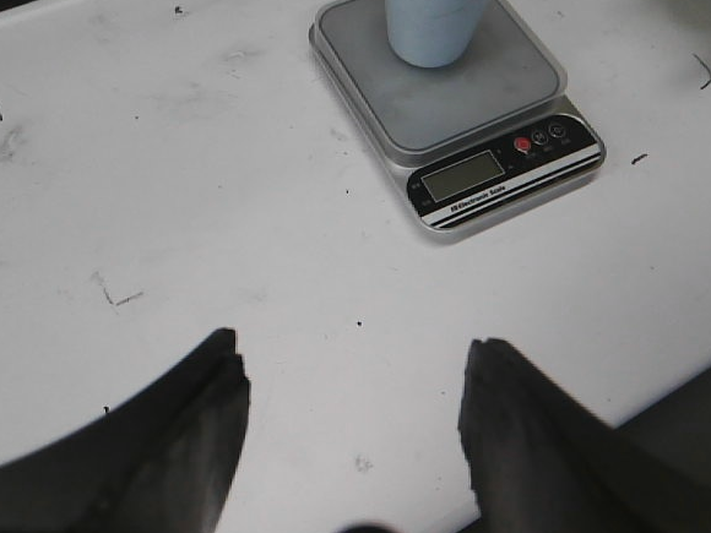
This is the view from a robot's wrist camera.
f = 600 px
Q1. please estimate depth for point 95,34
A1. 467 millimeters

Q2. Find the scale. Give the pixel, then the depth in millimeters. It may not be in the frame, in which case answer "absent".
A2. 463,93, 406 millimeters

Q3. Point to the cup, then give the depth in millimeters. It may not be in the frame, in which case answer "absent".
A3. 437,15, 360 millimeters

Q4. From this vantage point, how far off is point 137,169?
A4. 417 millimeters

